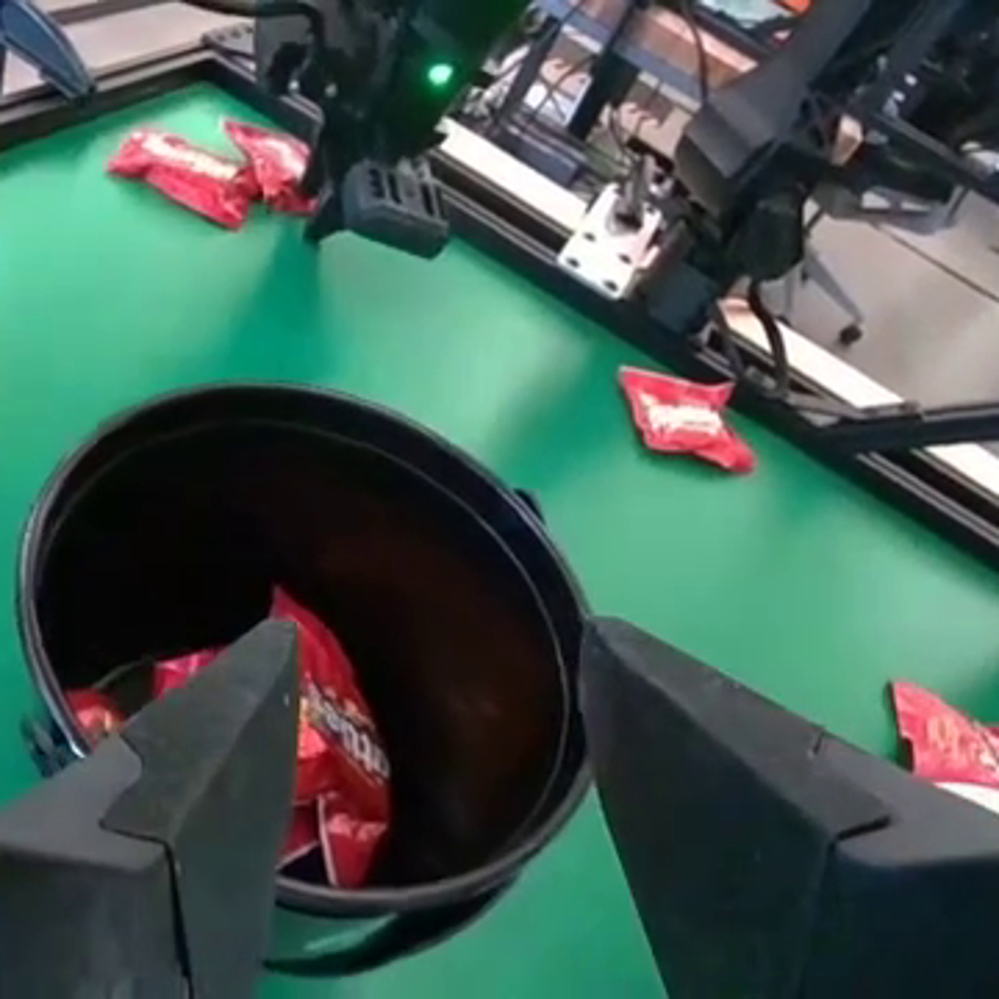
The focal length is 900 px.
fingertip distance (the round black bucket seen at 517,598)	15.5 cm
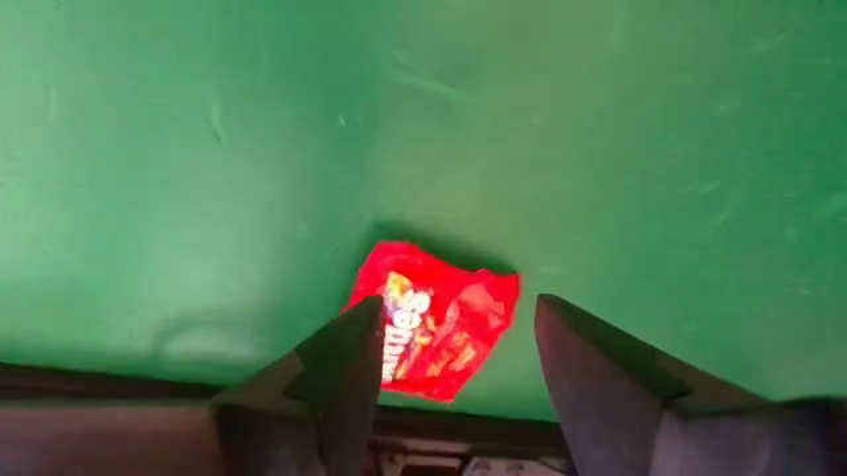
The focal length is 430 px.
fingertip distance (the dark edge rail seen at 133,384)	16.1 cm
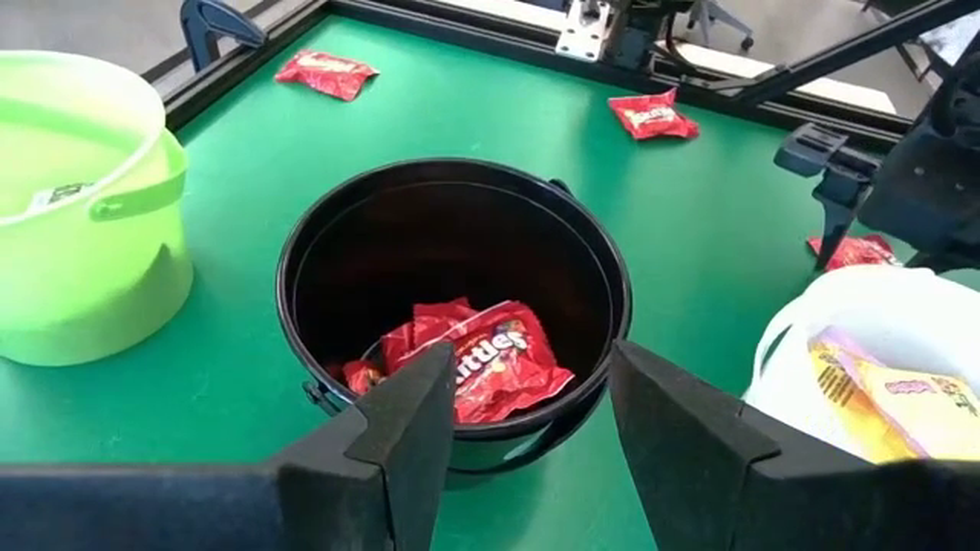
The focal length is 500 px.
fingertip distance (the black bucket seen at 452,291)	18.9 cm
